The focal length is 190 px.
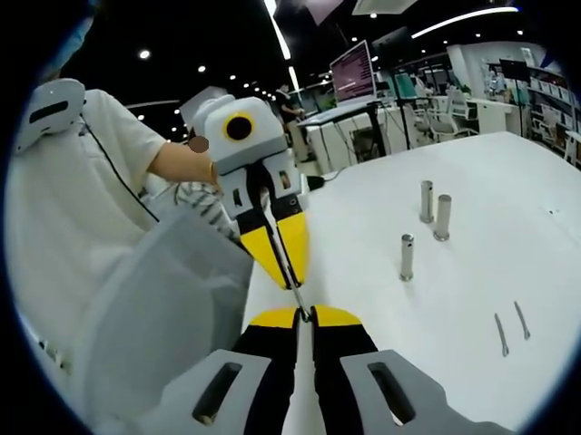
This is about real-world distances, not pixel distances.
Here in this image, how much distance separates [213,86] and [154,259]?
4.67 meters

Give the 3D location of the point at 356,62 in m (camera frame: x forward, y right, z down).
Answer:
(0.517, 0.215, -0.605)

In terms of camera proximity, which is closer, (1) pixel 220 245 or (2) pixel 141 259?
(2) pixel 141 259

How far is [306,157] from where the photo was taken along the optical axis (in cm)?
374.0

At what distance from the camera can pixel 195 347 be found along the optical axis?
192mm

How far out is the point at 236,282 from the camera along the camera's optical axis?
12.44 inches

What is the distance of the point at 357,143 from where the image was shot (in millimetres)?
2077

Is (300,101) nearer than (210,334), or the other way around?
(210,334)

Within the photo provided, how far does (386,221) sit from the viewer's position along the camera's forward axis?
11.81 inches

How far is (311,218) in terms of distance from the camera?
38.9 cm

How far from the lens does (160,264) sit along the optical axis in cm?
21.9

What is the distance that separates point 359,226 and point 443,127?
86.79 inches

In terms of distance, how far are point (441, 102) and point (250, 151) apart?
398.7 cm

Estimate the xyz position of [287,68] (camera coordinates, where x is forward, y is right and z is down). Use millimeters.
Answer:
(3982, -326, -4148)

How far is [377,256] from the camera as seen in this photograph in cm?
24.8

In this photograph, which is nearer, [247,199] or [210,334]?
[247,199]

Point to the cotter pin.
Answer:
(283,255)

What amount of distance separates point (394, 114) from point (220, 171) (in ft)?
6.85
